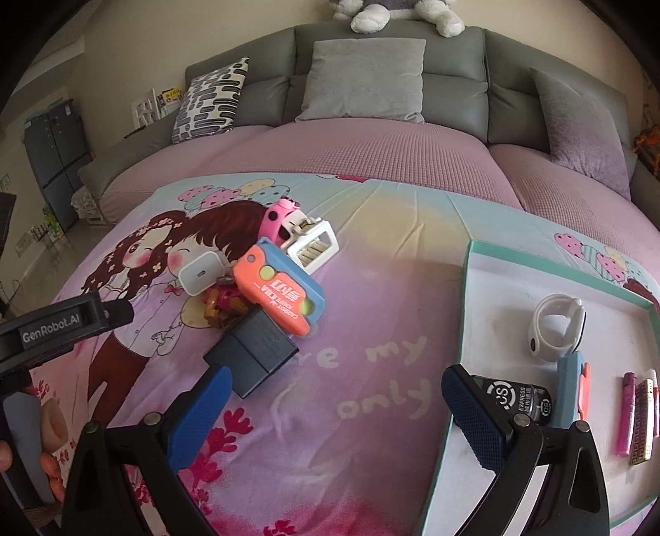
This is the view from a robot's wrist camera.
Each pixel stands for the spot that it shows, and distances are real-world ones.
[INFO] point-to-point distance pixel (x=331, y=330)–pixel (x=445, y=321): 8.7 cm
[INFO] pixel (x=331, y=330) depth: 18.7 cm
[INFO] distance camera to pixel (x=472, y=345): 16.1 cm
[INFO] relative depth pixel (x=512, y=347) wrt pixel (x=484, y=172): -23.5 cm
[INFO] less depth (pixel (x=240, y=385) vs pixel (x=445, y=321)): pixel (x=240, y=385)
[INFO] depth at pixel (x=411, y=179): 36.8 cm
